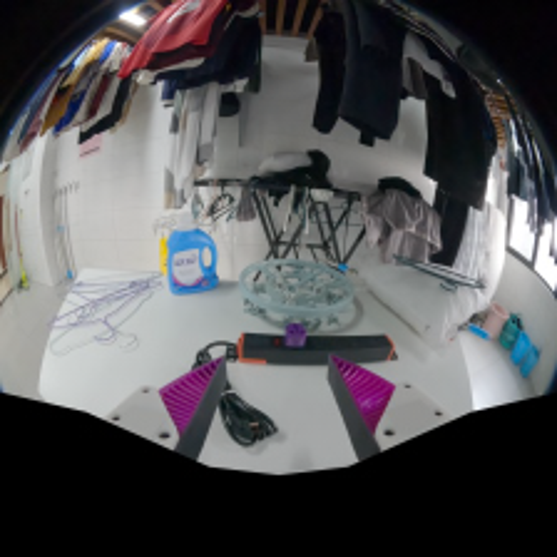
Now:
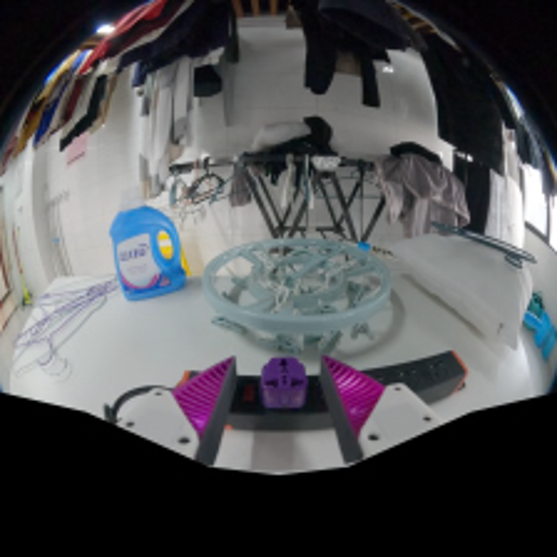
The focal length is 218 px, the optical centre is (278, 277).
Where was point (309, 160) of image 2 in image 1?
[308, 192]
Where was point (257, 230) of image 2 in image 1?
[255, 241]
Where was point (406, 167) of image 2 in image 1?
[388, 203]
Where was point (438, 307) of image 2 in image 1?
[389, 313]
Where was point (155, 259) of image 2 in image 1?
[200, 267]
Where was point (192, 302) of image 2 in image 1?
[226, 297]
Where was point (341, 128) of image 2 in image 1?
[338, 157]
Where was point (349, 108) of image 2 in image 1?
[348, 139]
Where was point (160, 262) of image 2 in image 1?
[203, 269]
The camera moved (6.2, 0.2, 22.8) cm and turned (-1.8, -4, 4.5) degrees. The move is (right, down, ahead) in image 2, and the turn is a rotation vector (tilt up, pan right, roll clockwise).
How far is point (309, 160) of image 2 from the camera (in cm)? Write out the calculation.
In image 1: (308, 192)
Lens distortion: too large to triangulate
Depth ≈ 81.9 cm
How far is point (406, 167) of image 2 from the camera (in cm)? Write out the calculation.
In image 1: (388, 203)
Lens distortion: too large to triangulate
Depth ≈ 76.6 cm
